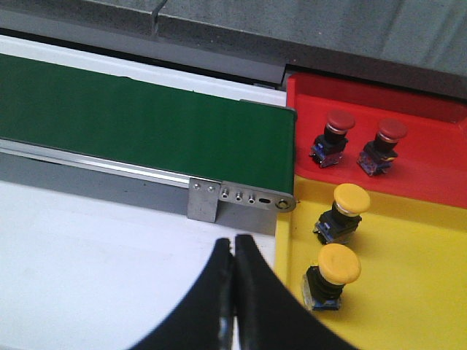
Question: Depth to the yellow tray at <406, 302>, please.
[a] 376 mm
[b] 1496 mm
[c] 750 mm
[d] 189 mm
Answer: a

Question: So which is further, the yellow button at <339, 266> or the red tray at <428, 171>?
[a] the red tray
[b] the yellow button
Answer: a

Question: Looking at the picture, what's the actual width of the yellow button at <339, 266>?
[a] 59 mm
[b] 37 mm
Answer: b

